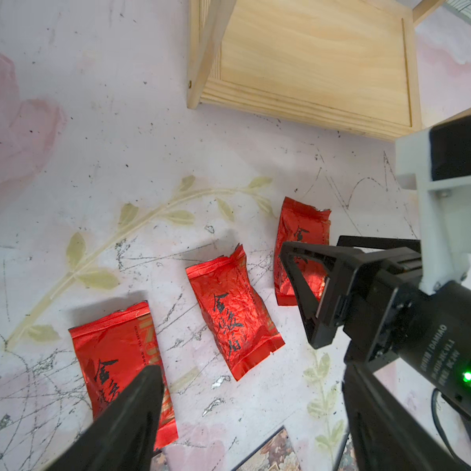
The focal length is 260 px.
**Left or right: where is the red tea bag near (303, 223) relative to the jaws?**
right

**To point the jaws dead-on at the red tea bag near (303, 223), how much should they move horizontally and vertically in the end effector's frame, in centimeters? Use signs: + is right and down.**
(5.0, 2.5)

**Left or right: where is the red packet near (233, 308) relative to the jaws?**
left

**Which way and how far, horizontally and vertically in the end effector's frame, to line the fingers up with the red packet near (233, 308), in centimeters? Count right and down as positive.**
(-1.7, 6.6)

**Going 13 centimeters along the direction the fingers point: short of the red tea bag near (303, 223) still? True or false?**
True.

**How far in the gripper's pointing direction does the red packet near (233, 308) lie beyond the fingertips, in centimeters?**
10.6

